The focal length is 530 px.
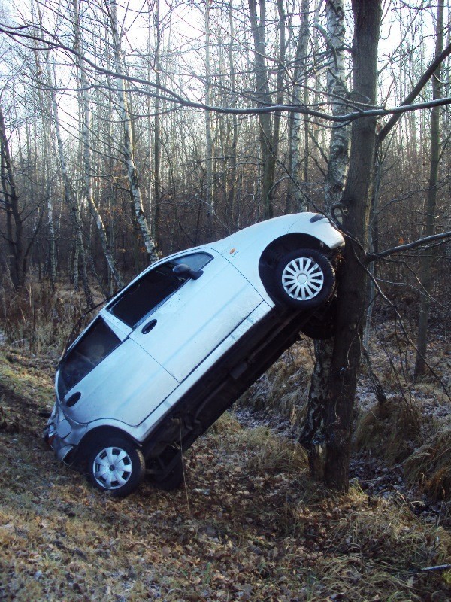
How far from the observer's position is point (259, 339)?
17.0 ft

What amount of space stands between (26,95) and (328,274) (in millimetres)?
19001

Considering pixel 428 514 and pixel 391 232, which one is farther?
pixel 391 232

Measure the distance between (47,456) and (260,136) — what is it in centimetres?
721

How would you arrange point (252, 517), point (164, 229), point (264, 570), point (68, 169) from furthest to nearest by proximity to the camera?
1. point (68, 169)
2. point (164, 229)
3. point (252, 517)
4. point (264, 570)

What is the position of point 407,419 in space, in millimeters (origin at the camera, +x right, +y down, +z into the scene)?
(2410, 1566, 6996)

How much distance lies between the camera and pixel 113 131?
25.9 metres

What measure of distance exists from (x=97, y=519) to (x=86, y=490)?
1.69 ft

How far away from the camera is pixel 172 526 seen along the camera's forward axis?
4.97 metres

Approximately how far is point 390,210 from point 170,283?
12323 mm

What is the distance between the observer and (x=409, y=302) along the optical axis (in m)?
14.3

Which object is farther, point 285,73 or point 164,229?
point 164,229

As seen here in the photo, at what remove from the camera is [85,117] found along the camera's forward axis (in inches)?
605

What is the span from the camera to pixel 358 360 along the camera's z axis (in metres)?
5.59

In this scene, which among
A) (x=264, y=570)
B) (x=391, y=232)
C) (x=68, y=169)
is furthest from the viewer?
(x=68, y=169)

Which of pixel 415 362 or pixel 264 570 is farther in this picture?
pixel 415 362

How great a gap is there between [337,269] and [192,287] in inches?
61.3

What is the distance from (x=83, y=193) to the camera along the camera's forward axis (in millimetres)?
25875

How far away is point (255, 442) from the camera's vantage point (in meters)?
7.22

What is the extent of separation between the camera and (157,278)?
580cm

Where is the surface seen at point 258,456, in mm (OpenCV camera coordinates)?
(422, 1956, 6668)

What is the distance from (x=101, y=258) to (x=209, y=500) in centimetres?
2524

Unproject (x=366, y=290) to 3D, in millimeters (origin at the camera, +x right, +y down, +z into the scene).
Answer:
(1517, -109, 5695)
